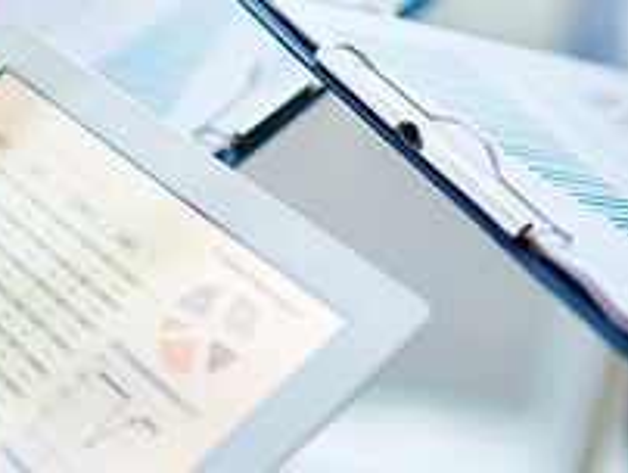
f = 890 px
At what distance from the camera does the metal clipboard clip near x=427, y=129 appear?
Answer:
approximately 33.7 cm
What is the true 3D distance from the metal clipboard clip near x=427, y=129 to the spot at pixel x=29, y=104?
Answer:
approximately 17.1 cm
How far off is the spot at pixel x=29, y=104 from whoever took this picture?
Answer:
approximately 38.6 cm
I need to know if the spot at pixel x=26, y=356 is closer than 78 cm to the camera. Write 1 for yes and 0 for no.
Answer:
1
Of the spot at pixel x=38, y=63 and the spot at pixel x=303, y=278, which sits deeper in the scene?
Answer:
the spot at pixel x=38, y=63
